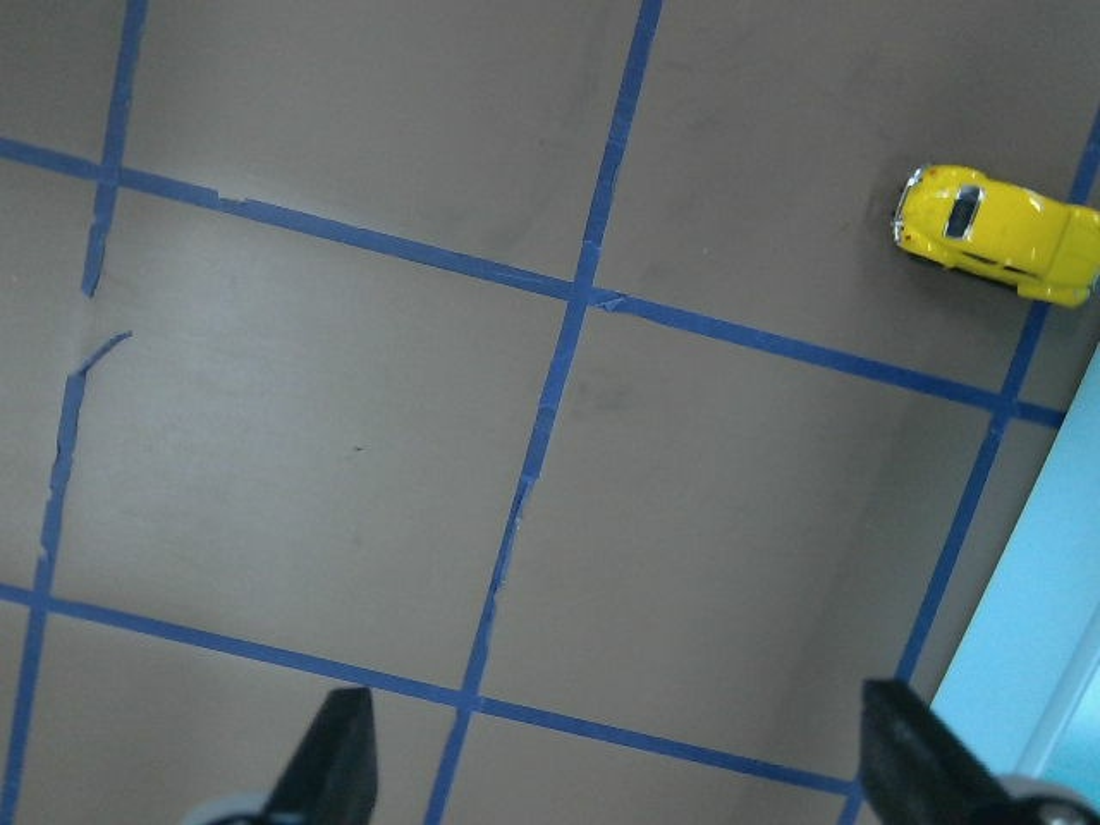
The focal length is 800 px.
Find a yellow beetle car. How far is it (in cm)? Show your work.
Pixel: (959, 219)
Endpoints: (986, 277), (1016, 185)
Size in pixels = sqrt((1016 - 986)**2 + (277 - 185)**2) = 97 px
Real size ~ 4.4 cm
Distance from the camera = focal length * real size / size in pixels = 800 * 4.4 / 97 = 36.3 cm
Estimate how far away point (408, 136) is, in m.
0.399
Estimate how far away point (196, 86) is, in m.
0.394
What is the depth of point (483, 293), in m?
0.415
